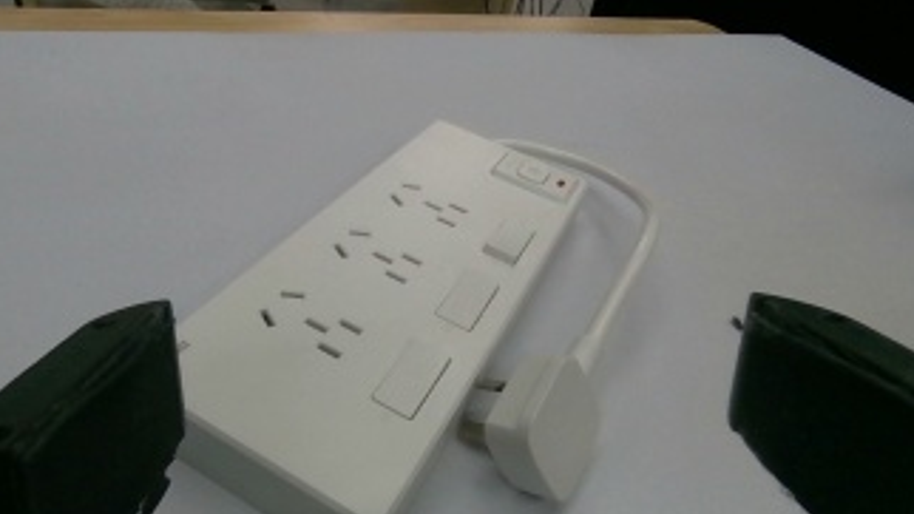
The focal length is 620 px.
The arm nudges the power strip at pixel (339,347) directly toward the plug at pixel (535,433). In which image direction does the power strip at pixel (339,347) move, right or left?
right
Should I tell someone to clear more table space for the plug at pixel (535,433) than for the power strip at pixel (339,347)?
no
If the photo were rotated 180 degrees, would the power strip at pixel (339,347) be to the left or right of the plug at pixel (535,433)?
right
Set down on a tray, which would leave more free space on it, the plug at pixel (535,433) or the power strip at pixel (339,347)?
the plug
